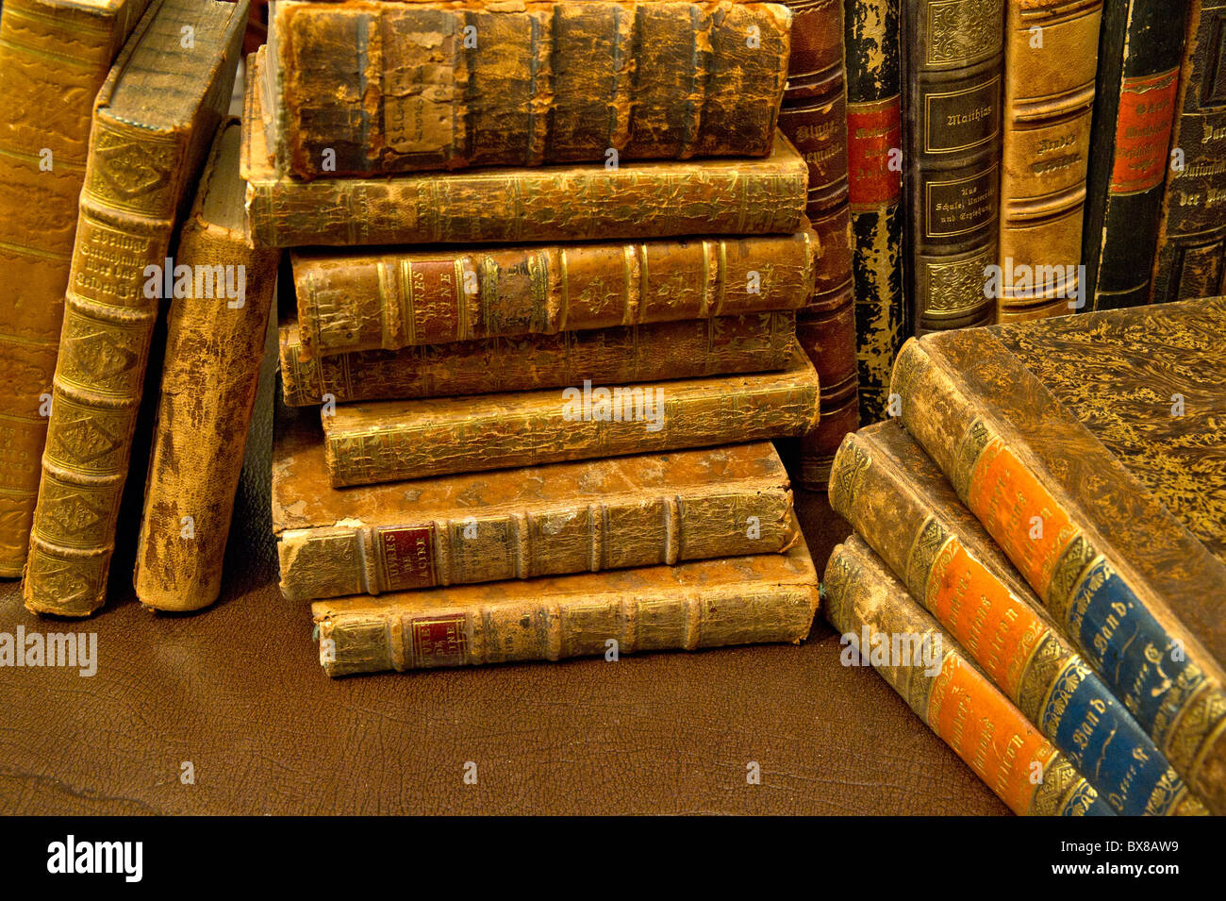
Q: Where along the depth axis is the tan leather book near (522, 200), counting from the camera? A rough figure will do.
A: 66 cm
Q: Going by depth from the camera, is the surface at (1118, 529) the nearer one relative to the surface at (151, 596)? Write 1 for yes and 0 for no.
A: 1
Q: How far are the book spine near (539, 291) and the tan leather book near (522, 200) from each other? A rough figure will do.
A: 3 cm
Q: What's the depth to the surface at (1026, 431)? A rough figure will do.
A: 65 cm
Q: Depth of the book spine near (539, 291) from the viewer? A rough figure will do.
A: 67 cm
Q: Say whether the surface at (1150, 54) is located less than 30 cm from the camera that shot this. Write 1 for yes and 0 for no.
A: 0
